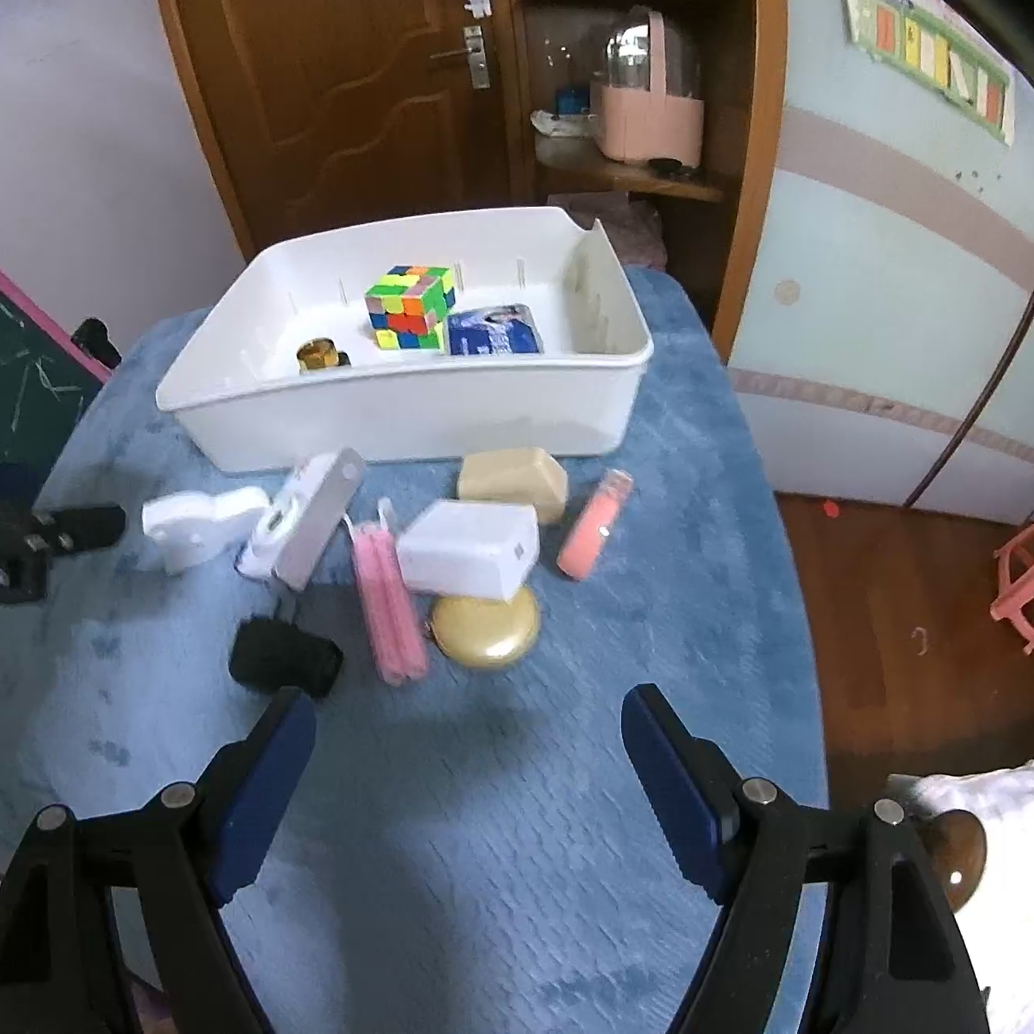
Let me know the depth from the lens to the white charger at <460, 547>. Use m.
0.225 m.
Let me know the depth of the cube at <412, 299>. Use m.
0.334 m.
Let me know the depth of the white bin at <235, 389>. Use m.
0.253 m.
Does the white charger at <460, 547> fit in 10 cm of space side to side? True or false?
True.
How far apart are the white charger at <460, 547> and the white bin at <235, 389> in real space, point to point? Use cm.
16.7 cm.
